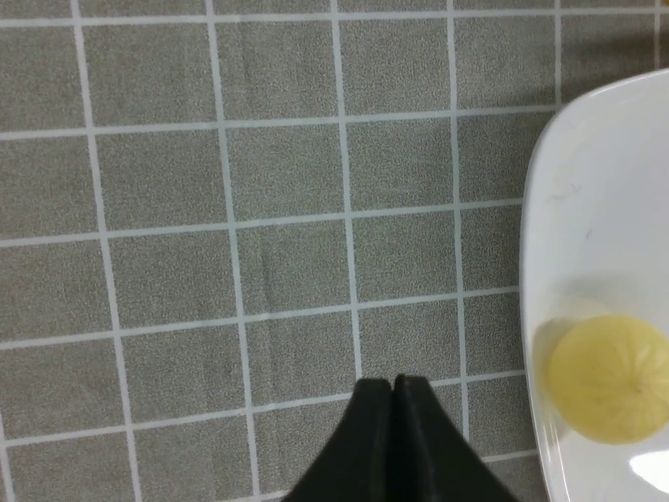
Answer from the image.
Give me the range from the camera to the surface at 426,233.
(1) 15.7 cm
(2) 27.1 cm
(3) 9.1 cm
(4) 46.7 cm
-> 2
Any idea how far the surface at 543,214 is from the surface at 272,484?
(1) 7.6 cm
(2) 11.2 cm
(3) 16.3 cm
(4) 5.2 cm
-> 3
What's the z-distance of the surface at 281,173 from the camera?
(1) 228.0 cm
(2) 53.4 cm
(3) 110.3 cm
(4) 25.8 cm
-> 4
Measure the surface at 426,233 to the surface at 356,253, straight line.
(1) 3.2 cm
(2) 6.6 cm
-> 1
